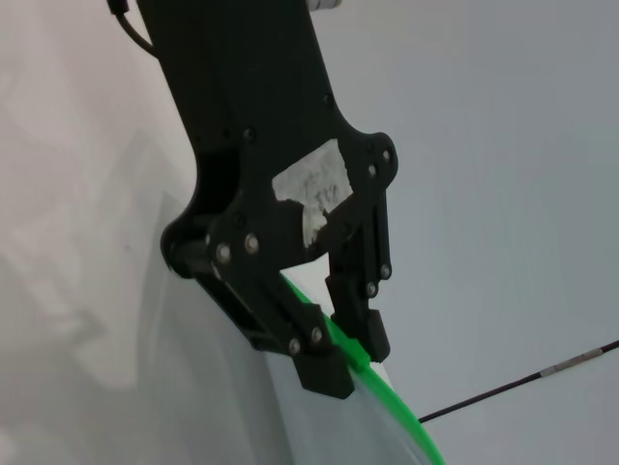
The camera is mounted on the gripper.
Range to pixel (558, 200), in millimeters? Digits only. 412
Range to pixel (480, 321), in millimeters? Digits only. 446
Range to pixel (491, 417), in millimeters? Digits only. 438
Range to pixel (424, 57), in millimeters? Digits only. 482
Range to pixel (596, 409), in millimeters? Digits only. 392
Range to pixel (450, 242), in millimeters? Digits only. 464
